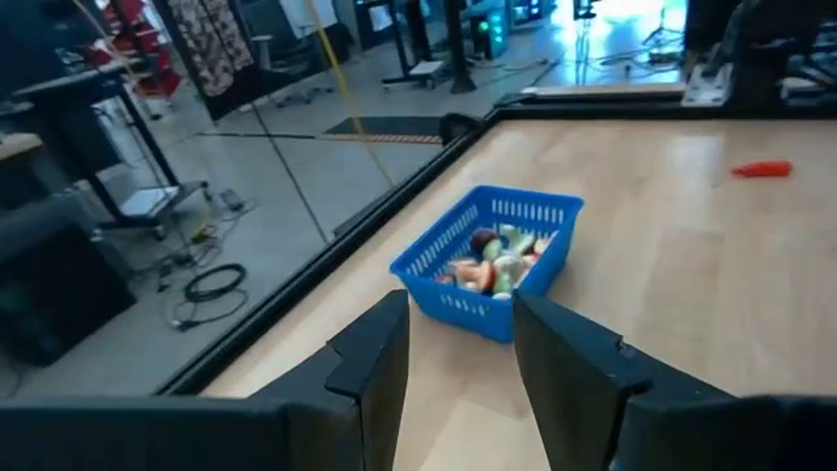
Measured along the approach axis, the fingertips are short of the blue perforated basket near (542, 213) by 0.294 m.
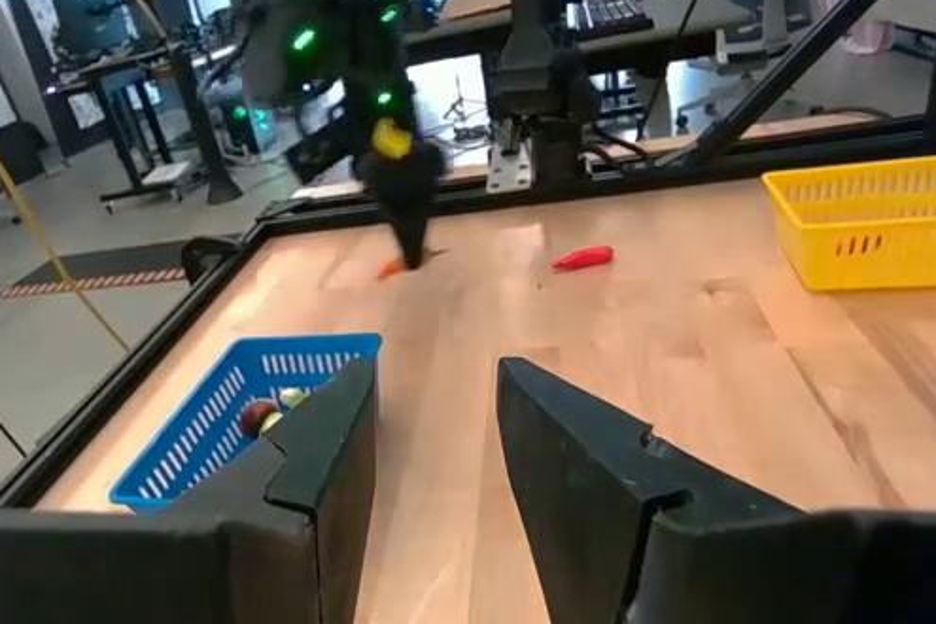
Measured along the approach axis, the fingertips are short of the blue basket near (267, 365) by 0.292 m.
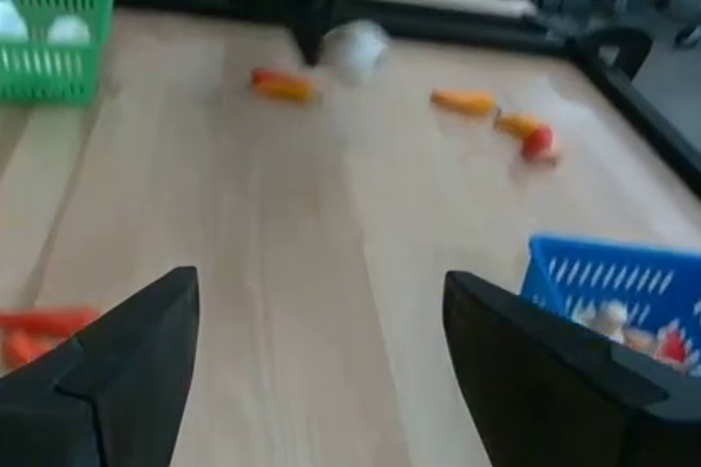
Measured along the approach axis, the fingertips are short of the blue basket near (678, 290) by 0.172 m.
